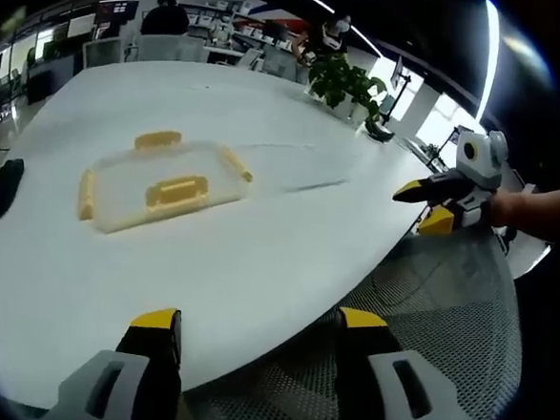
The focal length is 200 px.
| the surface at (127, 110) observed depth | 11 inches |
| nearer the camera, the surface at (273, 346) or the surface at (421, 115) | The surface at (273, 346) |
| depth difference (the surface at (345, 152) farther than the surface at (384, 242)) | 8 inches |
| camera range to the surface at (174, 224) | 7 inches |
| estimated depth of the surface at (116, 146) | 8 inches |
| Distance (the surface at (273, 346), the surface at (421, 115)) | 234 inches |
